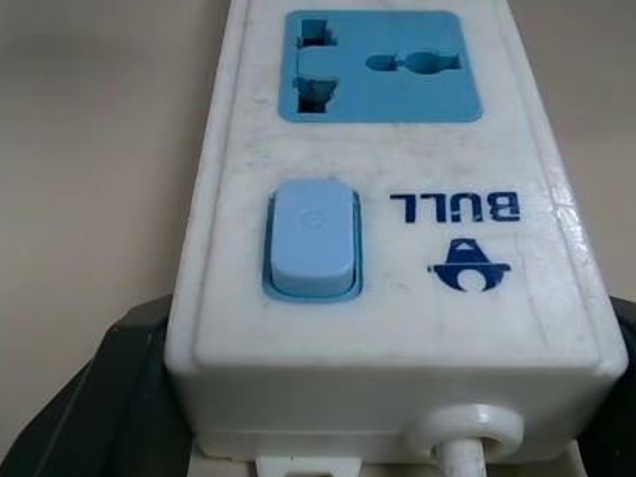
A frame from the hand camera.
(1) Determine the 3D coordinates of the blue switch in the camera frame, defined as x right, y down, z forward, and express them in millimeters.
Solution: 0, -4, 80
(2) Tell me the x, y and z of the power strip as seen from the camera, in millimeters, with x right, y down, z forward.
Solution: 9, 5, 78
